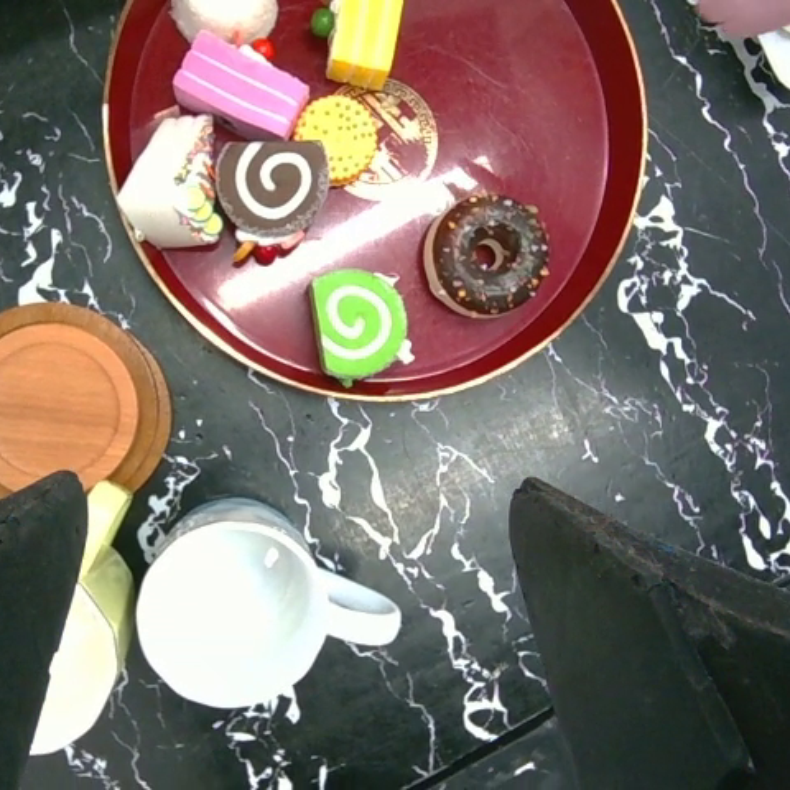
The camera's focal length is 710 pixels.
### To slide the white mug @ [239, 609] until it touches the yellow cake slice @ [361, 33], which way, right or left, must the white mug @ [239, 609] be pushed as seen in the image?
(A) left
(B) right
B

### In a NumPy image array indexed as img[row, col] with row 0 at the top, is the row index of the white mug @ [239, 609] smaller than that of the chocolate donut @ [481, 288]?
(A) no
(B) yes
A

### If I exchange the positions of the yellow cake slice @ [361, 33] and the white mug @ [239, 609], which way does the white mug @ [239, 609] travel in this photo, right or left?
(A) right
(B) left
A

